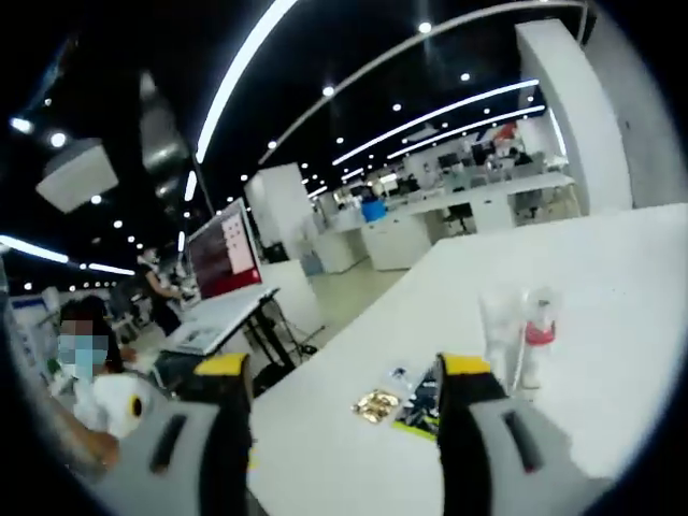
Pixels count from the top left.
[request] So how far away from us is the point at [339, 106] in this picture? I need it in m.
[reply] Close to 3.347 m.
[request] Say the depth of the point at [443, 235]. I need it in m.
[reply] It's 3.032 m away.
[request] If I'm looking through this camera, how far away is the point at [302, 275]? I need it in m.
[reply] Roughly 2.171 m.
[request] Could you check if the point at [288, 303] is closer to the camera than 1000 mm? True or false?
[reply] False.
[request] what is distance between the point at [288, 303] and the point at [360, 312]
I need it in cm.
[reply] Looks like 78.0 cm.
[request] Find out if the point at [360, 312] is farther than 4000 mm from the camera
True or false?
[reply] False.
